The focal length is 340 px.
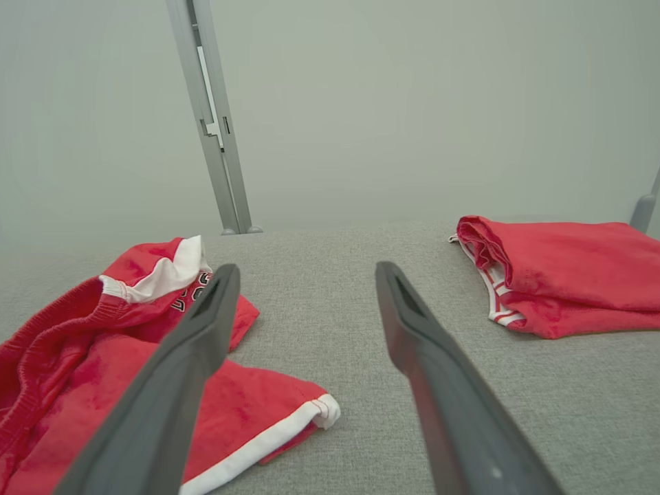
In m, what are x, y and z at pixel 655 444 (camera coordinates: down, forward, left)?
(0.115, 0.206, -0.189)

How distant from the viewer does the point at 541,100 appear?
0.726 metres

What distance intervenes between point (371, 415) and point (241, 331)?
122mm

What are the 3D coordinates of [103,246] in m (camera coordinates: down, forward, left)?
(-0.001, 0.491, 0.350)

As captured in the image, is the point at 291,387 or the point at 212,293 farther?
the point at 291,387

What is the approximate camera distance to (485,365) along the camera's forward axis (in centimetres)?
25.9

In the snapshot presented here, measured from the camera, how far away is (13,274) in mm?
431

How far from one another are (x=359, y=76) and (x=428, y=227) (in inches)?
15.24

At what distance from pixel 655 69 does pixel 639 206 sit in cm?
30.4

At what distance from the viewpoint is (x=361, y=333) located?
290 millimetres

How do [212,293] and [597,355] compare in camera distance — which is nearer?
[212,293]

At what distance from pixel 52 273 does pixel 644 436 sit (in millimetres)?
602

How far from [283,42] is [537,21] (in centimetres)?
48.0

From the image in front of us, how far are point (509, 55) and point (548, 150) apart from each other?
0.223 metres

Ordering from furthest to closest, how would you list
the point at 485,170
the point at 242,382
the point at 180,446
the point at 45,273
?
the point at 485,170
the point at 45,273
the point at 242,382
the point at 180,446

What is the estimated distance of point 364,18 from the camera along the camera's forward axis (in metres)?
0.641

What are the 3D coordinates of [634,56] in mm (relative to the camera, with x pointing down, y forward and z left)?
(-375, 695, -597)

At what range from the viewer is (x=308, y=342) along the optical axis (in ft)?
0.929

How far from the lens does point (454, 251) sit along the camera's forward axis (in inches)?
15.99

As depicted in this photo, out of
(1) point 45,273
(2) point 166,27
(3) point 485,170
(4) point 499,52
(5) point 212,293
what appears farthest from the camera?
(3) point 485,170

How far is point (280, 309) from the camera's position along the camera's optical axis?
322 millimetres

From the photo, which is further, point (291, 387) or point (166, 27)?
point (166, 27)

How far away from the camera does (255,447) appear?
19.8 cm
